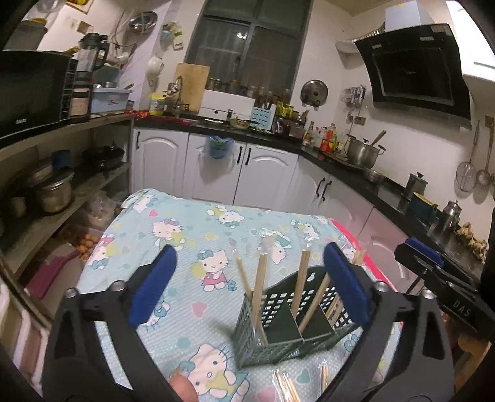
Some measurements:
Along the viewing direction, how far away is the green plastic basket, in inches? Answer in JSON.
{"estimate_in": 6.6}
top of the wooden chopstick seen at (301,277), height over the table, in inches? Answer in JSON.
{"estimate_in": 7.0}
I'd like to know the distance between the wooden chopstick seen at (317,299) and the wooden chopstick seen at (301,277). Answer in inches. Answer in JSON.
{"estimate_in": 2.2}
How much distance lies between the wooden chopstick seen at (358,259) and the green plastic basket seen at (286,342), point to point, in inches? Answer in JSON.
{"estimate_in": 6.4}
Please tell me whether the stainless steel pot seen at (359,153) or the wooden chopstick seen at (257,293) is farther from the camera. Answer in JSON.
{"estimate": "stainless steel pot"}
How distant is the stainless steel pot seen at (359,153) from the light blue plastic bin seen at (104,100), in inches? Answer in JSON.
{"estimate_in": 61.4}
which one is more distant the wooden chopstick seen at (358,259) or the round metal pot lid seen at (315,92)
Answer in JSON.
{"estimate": "round metal pot lid"}
